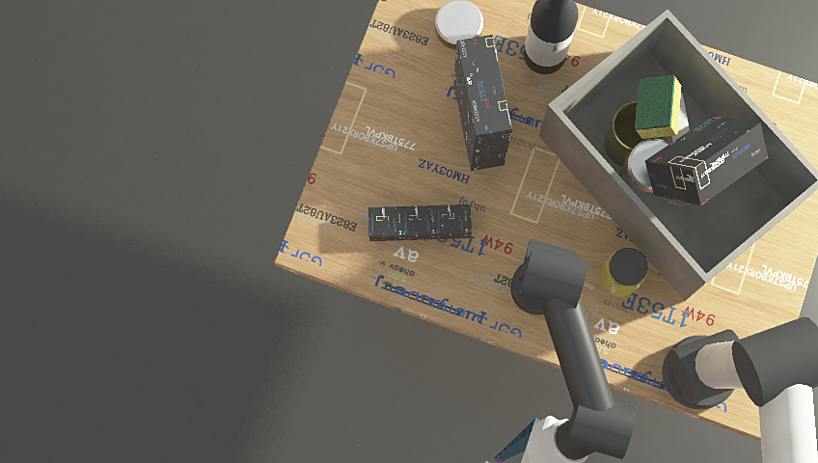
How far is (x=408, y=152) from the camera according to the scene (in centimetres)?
228.8

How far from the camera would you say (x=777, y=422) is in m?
1.703

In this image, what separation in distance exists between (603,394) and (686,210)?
0.642 metres

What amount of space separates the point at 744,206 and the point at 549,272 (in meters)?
0.694

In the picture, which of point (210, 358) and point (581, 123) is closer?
point (581, 123)

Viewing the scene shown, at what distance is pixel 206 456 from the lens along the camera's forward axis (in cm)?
291.0

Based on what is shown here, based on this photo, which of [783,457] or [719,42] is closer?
[783,457]

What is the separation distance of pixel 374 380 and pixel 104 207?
74.5 cm

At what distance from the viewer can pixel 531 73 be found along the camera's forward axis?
2.319 metres

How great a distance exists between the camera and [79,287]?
2999 millimetres

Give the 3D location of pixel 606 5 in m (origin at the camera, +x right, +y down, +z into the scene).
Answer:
(0.472, -0.542, 3.143)

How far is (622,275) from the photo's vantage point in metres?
2.135

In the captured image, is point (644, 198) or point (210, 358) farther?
point (210, 358)

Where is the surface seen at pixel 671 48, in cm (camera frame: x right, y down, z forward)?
(44.6, -31.0, 222.9)

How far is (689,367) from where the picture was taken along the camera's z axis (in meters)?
2.058

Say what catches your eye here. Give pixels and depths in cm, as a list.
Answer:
- can (457, 22): 230.4 cm
- box (420, 223): 222.1 cm

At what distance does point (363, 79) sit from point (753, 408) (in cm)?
87.4

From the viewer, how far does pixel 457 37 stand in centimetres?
229.8
